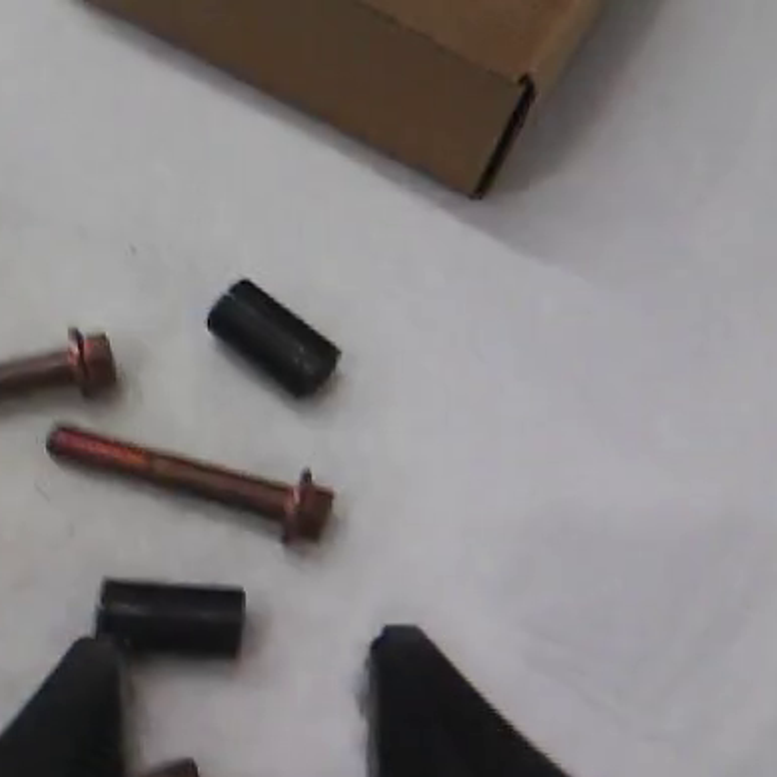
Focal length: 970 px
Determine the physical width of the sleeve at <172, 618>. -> 15 millimeters
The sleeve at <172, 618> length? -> 33 millimeters
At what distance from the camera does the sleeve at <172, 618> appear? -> 218 millimeters
